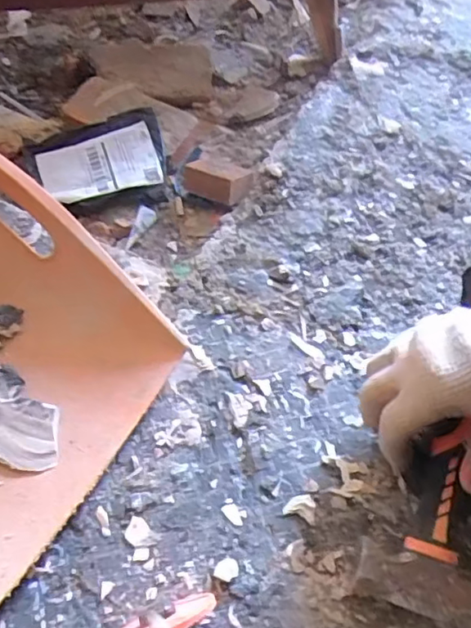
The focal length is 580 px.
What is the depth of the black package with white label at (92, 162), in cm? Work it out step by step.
Edges: (21, 167), (159, 127)
Physical size ~ 18.8 cm
Apparent size = sqrt((159 - 21)**2 + (167 - 127)**2) = 144 px
Distance from the camera = focal length * physical size / apparent size = 580 * 18.8 / 144 = 75.7 cm
